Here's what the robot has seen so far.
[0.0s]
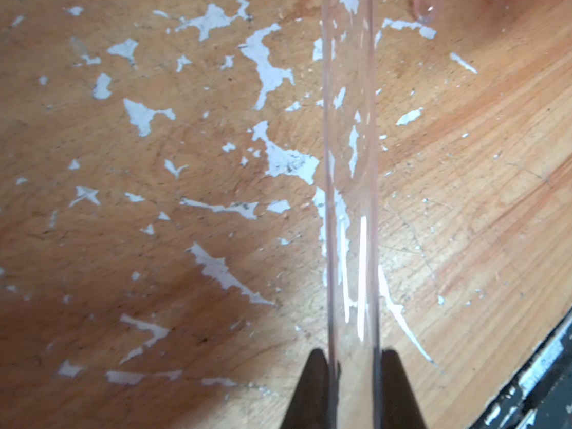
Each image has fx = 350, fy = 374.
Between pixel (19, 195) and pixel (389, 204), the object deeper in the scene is pixel (389, 204).
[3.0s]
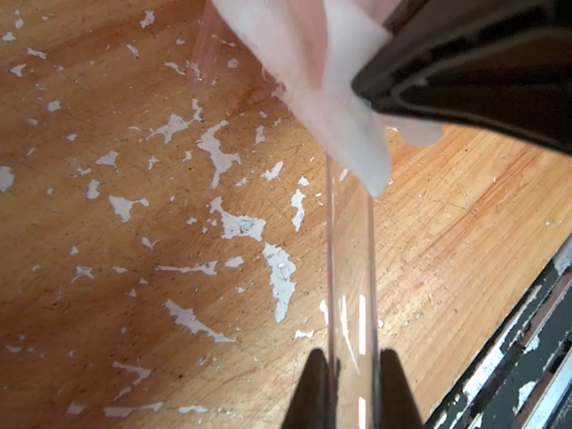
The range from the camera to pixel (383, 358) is 3.5 inches.
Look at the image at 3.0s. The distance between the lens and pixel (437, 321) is 8.2 inches.
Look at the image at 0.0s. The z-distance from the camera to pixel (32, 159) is 5.3 inches.
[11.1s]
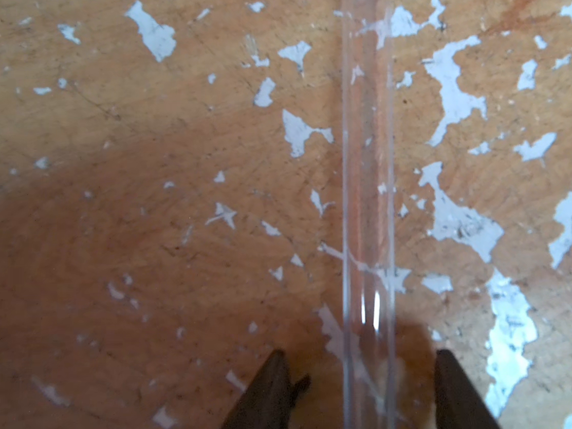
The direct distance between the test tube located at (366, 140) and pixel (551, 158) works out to 2.3 inches.
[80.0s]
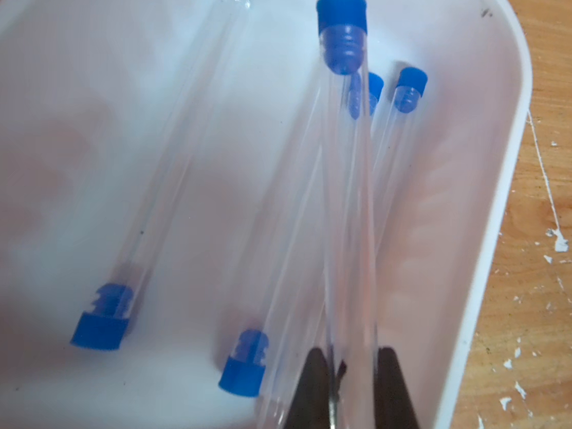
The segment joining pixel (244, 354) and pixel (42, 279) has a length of 3.1 inches.
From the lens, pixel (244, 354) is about 6.0 inches away.
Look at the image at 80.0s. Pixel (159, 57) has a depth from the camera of 6.6 inches.
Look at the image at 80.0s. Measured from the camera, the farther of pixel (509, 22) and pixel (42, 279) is pixel (42, 279).
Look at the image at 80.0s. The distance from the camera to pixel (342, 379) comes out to 3.3 inches.
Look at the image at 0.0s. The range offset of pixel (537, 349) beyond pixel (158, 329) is 1.4 inches.
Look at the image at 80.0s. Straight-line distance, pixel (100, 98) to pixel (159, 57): 1.3 inches.
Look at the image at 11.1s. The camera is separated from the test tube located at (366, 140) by 3.9 inches.
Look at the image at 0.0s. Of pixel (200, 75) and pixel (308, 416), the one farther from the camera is pixel (200, 75).
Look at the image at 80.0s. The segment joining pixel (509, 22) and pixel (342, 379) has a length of 5.8 inches.
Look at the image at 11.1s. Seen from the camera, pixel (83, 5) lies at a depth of 4.4 inches.
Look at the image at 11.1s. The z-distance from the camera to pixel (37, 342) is 4.4 inches.
